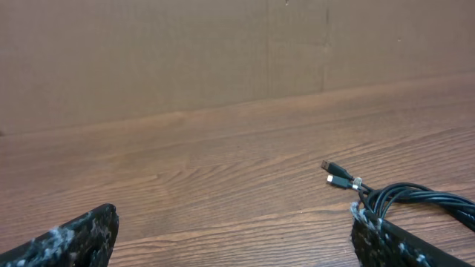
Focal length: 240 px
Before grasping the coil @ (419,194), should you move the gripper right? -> Yes.
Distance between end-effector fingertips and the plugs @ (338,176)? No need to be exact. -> Approx. 30 centimeters.
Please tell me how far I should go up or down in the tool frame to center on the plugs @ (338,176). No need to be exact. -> 14 centimeters down.
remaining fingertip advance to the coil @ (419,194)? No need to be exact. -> Approx. 16 centimeters.
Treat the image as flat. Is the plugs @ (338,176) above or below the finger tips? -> Above.
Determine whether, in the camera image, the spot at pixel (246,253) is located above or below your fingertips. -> Below.
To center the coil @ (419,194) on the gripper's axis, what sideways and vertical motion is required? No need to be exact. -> 22 centimeters right and 12 centimeters down.
